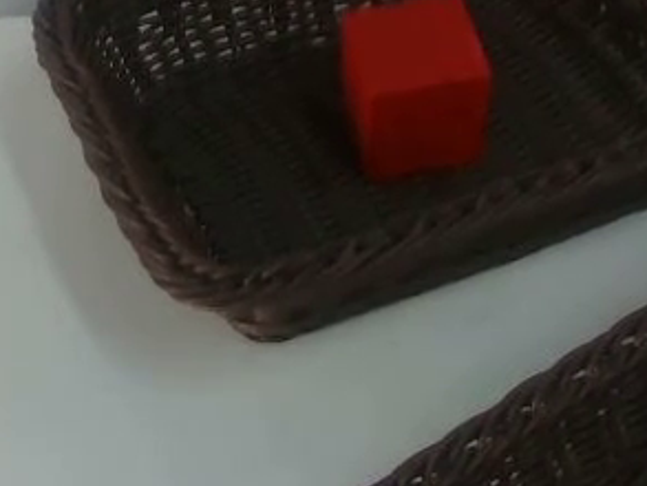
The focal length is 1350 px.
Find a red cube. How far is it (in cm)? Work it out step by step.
Pixel: (418, 74)
Opposite edges: (402, 1), (435, 168)
Size in the image = sqrt((435 - 402)**2 + (168 - 1)**2) = 170 px
Actual size ~ 6.8 cm
Distance = focal length * actual size / size in the image = 1350 * 6.8 / 170 = 54.0 cm
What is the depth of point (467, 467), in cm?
43.9
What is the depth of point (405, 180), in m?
0.57
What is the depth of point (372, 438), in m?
0.52
